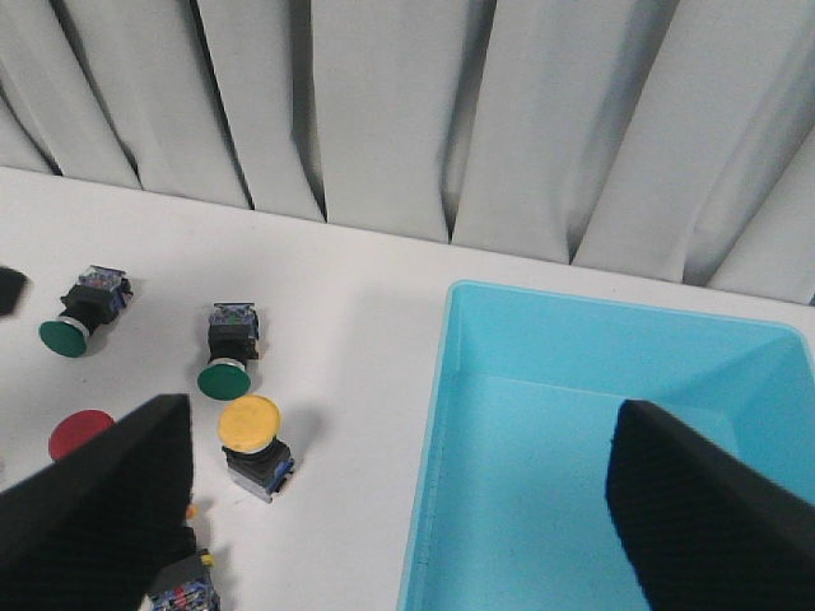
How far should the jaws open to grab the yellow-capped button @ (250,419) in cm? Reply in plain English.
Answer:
Maybe 3.8 centimetres.
